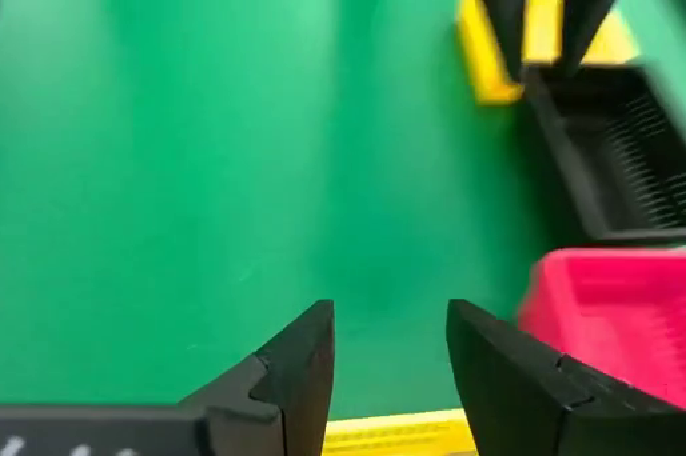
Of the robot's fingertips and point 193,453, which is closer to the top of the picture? the robot's fingertips
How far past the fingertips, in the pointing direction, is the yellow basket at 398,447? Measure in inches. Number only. 3.2
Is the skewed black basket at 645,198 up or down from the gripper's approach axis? down
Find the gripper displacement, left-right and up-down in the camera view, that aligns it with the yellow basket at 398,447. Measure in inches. right by 0.6 / down by 5.1
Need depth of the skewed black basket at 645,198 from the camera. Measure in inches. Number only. 12.6
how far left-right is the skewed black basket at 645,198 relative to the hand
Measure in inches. right by 8.2
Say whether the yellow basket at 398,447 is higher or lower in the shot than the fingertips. lower
